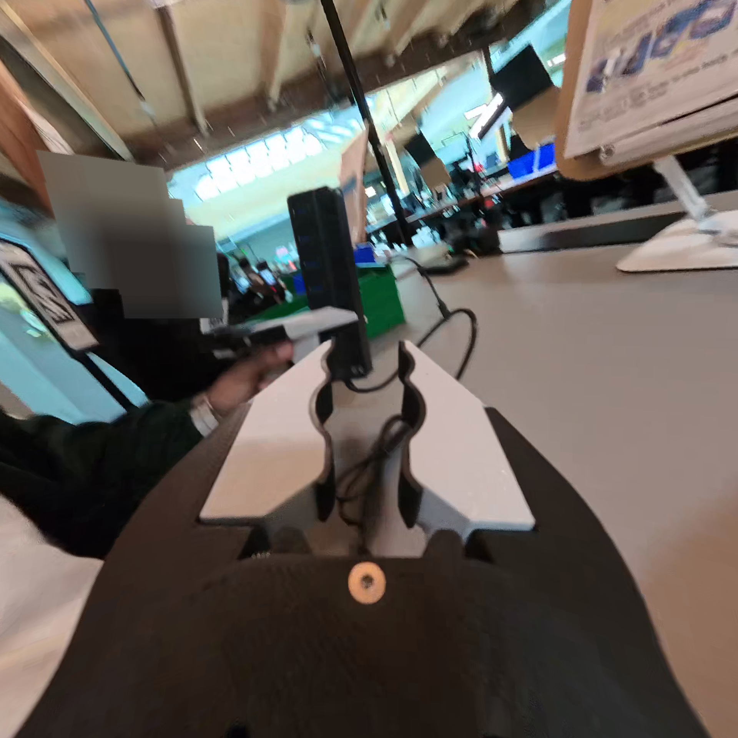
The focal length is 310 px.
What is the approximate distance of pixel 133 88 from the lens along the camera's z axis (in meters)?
3.89

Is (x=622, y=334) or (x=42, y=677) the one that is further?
(x=622, y=334)

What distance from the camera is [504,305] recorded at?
0.45 metres

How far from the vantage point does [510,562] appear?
56 mm

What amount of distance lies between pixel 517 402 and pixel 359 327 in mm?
154

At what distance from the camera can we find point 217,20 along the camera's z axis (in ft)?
11.40

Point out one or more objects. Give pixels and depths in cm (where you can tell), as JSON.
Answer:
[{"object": "grey table", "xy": [599, 359], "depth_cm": 27.3}, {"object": "thin black cable", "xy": [474, 332]}]

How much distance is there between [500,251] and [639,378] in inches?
21.32

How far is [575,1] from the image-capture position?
0.34 metres

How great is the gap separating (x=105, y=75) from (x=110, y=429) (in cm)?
539.2

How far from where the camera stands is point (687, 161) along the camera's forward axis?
1.59m

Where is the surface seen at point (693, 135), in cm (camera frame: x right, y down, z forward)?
(28.0, -20.2, 26.7)

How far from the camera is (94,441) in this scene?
1.136 feet

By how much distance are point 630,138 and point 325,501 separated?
0.43 m

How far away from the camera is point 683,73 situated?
0.873 ft

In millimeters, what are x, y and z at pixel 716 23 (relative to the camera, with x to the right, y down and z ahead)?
(277, -276, 247)

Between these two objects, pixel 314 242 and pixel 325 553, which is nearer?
pixel 325 553

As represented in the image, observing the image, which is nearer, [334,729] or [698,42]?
[334,729]
